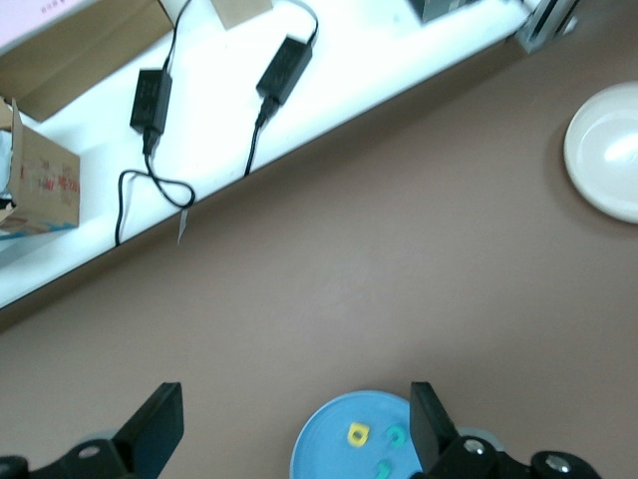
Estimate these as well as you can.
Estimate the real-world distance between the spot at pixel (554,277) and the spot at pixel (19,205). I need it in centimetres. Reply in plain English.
Straight line: 70.2 cm.
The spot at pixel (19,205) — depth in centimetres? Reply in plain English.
It's about 48.2 cm away.
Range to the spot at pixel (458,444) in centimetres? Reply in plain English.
About 10.6 cm from the camera.
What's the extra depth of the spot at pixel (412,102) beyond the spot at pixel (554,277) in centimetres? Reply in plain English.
8.0 cm behind.
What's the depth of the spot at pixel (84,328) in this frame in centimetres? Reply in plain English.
Looks like 58.0 cm.
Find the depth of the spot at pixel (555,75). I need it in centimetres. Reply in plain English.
About 57.9 cm.
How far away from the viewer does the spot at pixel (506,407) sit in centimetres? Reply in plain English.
Somewhere near 49.1 cm.
